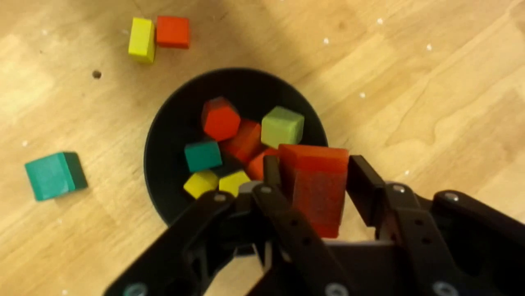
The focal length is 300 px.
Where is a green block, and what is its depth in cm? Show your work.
Location: (49, 177)
Endpoints: (49, 155), (62, 195)
Size in pixels = sqrt((62 - 49)^2 + (195 - 155)^2) = 42 px
Actual size: about 4.1 cm
Distance from the camera = focal length * actual size / size in pixels = 300 * 4.1 / 42 = 29.3 cm
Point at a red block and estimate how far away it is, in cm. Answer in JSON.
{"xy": [320, 197], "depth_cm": 15.2}
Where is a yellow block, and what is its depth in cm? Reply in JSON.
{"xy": [141, 38], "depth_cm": 30.6}
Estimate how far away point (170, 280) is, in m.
0.079
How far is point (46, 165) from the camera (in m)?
0.293
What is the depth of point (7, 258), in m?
0.312
